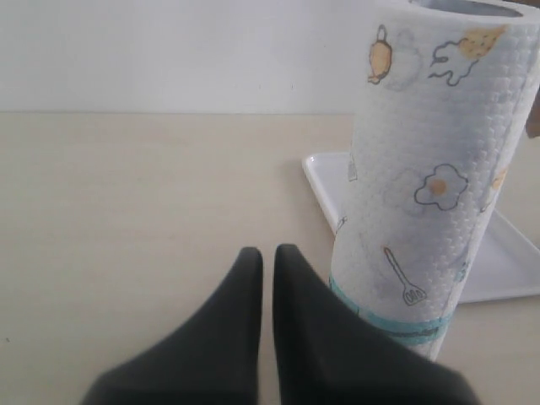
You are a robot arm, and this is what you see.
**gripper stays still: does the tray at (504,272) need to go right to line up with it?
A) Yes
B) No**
B) No

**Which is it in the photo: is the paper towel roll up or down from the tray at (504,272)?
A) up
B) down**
A) up

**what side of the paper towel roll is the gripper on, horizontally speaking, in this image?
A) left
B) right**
A) left

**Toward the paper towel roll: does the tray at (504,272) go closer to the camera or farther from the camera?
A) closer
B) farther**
A) closer

